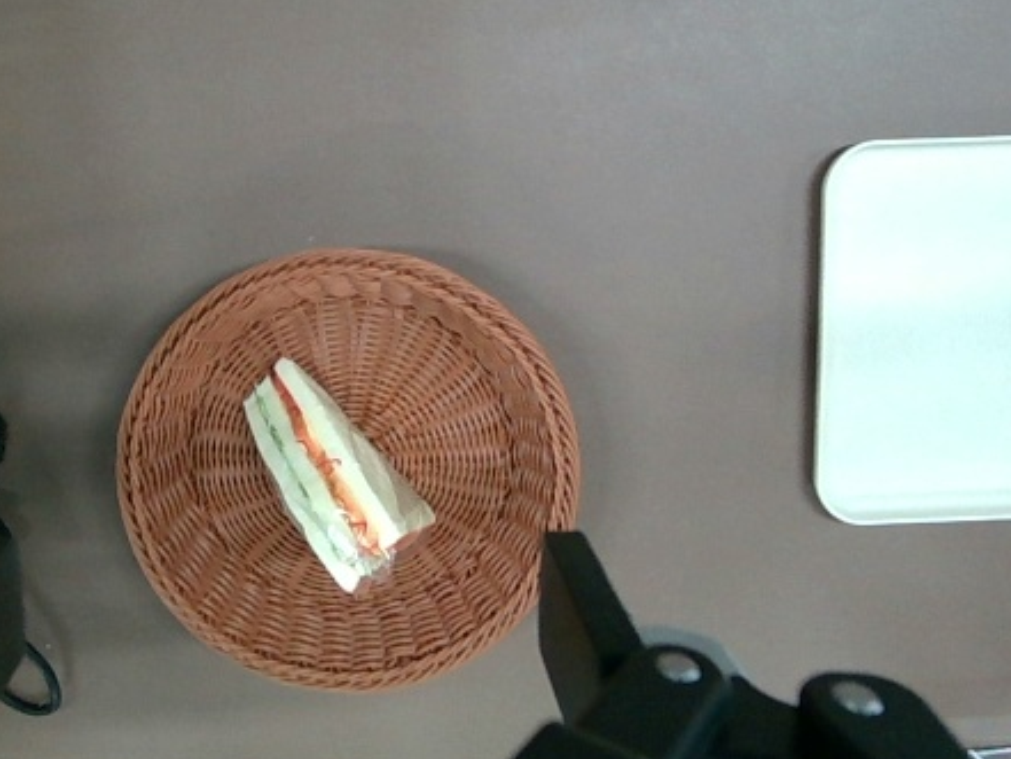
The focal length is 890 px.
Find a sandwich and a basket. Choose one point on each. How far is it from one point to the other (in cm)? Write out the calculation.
Sandwich: at (333, 475), depth ≈ 52.1 cm
Basket: at (196, 549), depth ≈ 59.7 cm
Offset across the image ≈ 12.0 cm
Depth offset = 59.7 - 52.1 = 7.6 cm
Distance = √(offset across the image² + depth offset²) = √(12.0² + 7.6²) = 14.2 cm
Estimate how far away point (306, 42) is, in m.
0.584
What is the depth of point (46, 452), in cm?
62.0
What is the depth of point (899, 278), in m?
0.598
